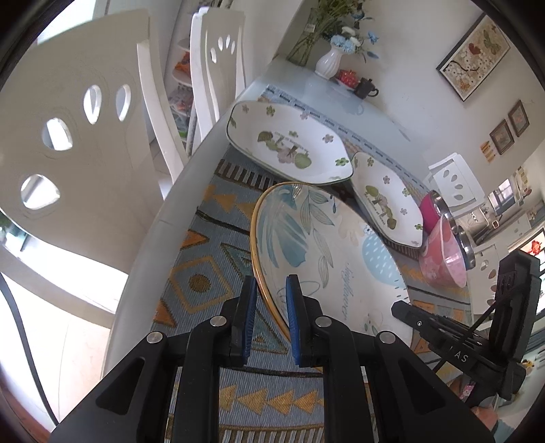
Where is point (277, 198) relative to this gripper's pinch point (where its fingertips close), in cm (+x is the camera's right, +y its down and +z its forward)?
(0.6, -6.0, 5.0)

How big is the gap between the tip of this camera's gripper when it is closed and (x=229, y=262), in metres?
0.069

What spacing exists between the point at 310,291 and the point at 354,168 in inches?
9.61

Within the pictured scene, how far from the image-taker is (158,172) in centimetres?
103.8

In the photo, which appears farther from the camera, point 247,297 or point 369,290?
point 369,290

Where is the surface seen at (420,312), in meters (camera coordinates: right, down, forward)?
(0.146, 0.083, 0.152)

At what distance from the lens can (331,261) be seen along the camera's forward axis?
0.668 ft

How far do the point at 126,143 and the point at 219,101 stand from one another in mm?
383

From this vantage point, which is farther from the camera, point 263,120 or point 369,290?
point 263,120

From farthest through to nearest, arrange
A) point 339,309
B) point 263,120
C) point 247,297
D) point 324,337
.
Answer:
point 263,120
point 339,309
point 247,297
point 324,337

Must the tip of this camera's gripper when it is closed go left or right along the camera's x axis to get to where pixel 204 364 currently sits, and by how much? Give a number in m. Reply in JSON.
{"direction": "left", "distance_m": 0.021}

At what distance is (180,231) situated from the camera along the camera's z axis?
18.3cm

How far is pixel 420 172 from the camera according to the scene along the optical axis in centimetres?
58.0

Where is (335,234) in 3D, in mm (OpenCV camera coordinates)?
(73, 8, 227)

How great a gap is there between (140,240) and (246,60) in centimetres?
74.5

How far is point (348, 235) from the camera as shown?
23.6 cm

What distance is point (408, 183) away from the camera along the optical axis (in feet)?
1.540

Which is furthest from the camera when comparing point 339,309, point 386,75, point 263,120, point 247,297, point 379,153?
point 386,75

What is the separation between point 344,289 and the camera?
0.193 m

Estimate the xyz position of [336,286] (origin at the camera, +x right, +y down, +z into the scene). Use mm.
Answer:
(64, 56, 189)

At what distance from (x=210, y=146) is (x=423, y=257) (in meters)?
0.394

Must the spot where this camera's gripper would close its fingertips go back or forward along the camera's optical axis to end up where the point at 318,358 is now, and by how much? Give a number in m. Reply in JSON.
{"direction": "back", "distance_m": 0.063}

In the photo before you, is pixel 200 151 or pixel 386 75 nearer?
pixel 200 151

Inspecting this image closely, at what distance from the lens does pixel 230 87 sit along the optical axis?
57.6 centimetres

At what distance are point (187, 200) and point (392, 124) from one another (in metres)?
0.987

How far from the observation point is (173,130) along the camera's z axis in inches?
13.25

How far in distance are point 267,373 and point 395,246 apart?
0.913 feet
